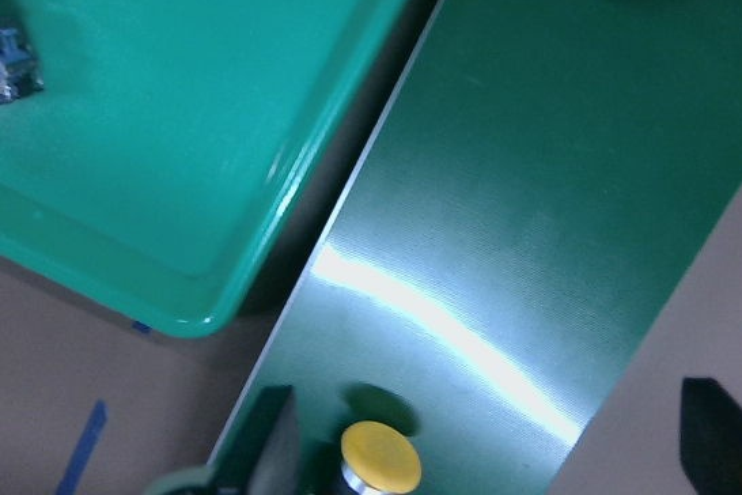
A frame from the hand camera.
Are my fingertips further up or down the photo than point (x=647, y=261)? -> down
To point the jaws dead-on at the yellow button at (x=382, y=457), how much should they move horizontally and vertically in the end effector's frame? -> left by 3.6 centimeters, then down by 7.7 centimeters
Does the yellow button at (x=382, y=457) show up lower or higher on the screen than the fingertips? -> lower
